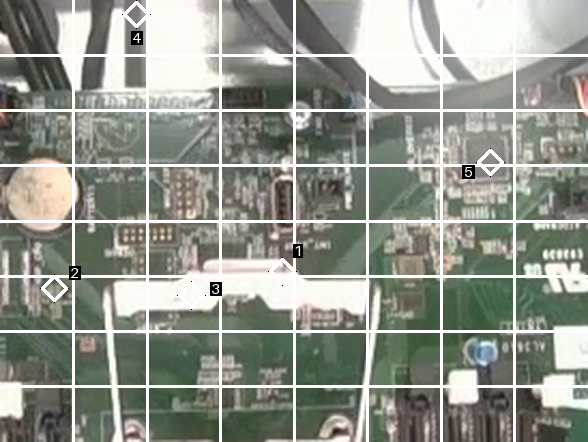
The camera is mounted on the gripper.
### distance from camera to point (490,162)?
Close to 245 millimetres.

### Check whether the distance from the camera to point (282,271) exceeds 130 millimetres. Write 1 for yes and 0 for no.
1

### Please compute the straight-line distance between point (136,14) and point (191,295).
Close to 89 millimetres.

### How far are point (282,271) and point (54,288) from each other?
The distance is about 62 millimetres.

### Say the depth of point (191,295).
The camera is 227 millimetres from point (191,295).

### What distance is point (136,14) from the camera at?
About 256 millimetres from the camera.

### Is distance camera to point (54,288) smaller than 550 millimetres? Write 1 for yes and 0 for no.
1

